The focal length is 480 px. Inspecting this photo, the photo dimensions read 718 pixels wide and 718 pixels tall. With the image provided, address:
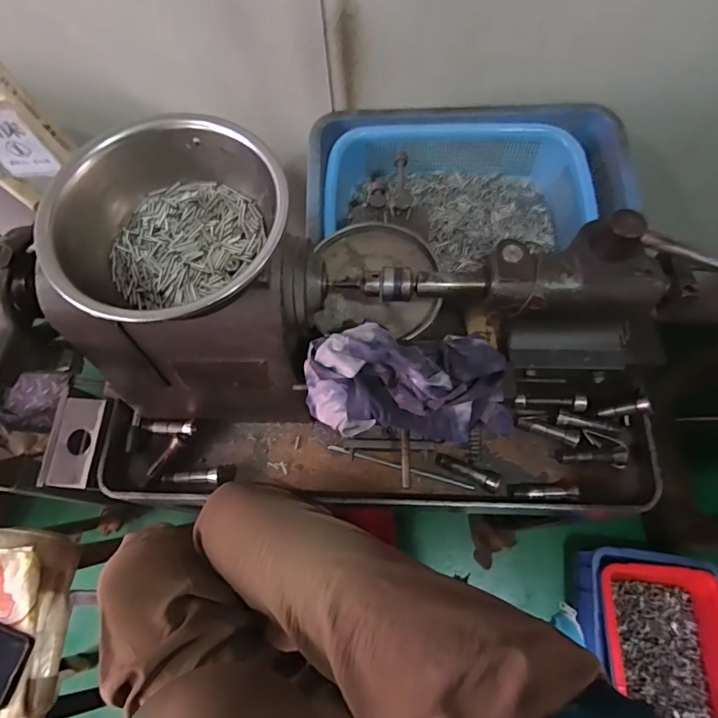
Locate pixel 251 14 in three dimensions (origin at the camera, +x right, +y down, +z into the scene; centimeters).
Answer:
(-15.0, -48.1, 66.2)

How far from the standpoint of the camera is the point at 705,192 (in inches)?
34.55

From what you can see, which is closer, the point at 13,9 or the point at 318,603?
the point at 318,603

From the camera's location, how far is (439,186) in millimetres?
705

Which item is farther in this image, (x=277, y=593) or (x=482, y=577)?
(x=482, y=577)

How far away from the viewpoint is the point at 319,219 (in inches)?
23.96

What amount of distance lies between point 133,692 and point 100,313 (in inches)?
12.96

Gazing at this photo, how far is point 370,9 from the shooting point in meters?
0.643

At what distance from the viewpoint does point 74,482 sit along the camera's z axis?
597 millimetres

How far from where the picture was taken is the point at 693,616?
1043 mm

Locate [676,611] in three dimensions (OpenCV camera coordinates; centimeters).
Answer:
(70.0, 55.7, 104.8)

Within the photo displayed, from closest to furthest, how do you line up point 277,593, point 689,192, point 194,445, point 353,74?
point 277,593 → point 194,445 → point 353,74 → point 689,192

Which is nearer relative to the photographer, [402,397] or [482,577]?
[402,397]

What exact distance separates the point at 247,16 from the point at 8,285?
0.508 meters

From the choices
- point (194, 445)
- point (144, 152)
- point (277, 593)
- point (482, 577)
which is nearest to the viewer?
point (144, 152)

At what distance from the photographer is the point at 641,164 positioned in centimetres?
82.1

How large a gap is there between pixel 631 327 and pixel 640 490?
0.666ft

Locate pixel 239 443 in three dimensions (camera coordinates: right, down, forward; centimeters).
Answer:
(-16.0, 11.4, 63.7)

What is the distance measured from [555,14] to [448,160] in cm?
24.5

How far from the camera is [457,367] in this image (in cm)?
41.1

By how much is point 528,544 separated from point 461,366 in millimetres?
979

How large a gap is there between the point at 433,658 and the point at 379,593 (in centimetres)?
6.6

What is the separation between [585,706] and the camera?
369 millimetres
